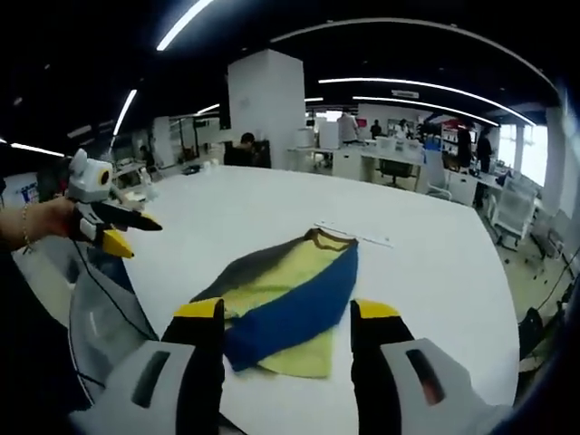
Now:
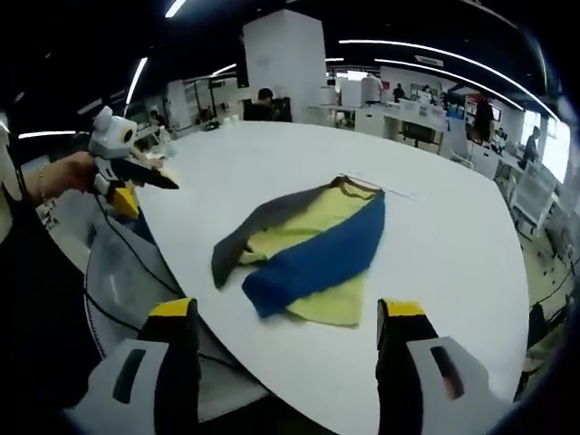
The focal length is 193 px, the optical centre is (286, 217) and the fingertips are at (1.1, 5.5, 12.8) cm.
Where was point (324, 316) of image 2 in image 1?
[295, 370]
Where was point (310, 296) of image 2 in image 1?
[280, 352]
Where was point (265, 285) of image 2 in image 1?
[238, 340]
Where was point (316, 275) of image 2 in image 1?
[288, 331]
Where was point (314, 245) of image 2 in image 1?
[286, 301]
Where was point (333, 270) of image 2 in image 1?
[304, 325]
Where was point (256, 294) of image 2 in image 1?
[229, 350]
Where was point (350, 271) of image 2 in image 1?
[320, 326]
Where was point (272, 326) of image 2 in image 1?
[245, 380]
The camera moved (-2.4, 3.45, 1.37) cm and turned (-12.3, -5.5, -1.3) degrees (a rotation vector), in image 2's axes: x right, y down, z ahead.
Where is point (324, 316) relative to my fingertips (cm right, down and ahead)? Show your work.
Match in image 1: (295, 370)
Lens distortion: too large to triangulate
Estimated depth ≈ 26.2 cm
Right of the camera ≈ 5.8 cm
Down from the camera ≈ 15.1 cm
From the fingertips = (right, down, depth) - fingertips = (5.8, 15.1, 26.2) - (1.1, 5.5, 12.8) = (4.7, 9.6, 13.4) cm
Between the fingers? no
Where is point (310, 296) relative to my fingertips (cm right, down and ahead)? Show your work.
Match in image 1: (280, 352)
Lens distortion: too large to triangulate
Estimated depth ≈ 28.2 cm
Right of the camera ≈ 3.7 cm
Down from the camera ≈ 12.4 cm
From the fingertips = (right, down, depth) - fingertips = (3.7, 12.4, 28.2) - (1.1, 5.5, 12.8) = (2.6, 6.9, 15.4) cm
Between the fingers? no
